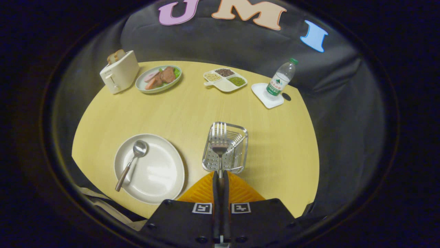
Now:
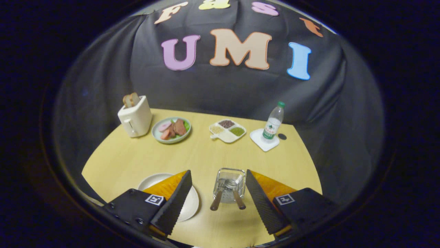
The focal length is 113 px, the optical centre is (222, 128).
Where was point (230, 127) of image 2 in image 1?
[228, 76]
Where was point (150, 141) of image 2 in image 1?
[133, 94]
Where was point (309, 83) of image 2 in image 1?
[322, 55]
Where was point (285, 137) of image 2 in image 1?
[289, 99]
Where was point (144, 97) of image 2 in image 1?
[131, 51]
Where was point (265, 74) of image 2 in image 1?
[275, 34]
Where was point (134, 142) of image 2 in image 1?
[116, 98]
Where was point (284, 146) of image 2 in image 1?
[288, 107]
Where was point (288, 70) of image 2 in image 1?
[302, 38]
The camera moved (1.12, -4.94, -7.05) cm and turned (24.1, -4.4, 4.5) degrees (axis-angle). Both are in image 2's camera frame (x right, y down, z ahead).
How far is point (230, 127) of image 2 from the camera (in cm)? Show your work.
Same point in image 1: (228, 76)
Lens distortion: too large to triangulate
Depth ~ 55.8 cm
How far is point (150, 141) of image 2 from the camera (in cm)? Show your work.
Same point in image 1: (133, 94)
Lens distortion: too large to triangulate
Depth ~ 45.7 cm
